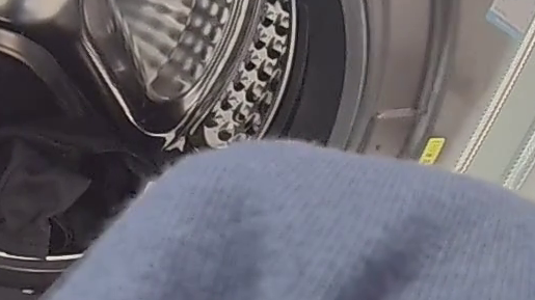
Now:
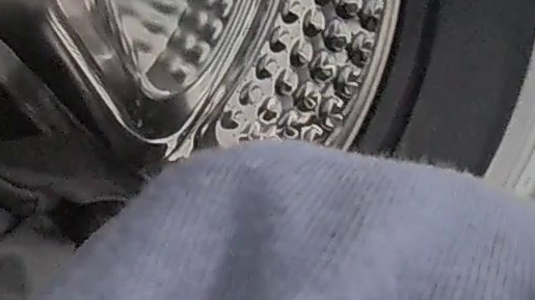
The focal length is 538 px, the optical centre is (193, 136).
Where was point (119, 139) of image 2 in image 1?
[128, 128]
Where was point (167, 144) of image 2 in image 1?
[165, 138]
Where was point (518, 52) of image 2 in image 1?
[339, 61]
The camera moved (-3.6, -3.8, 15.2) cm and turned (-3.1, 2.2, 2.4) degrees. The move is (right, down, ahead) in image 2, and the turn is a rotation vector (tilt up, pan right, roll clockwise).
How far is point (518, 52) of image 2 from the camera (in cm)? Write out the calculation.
Match in image 1: (339, 61)
Lens distortion: too large to triangulate
Depth by eye ≈ 16.4 cm
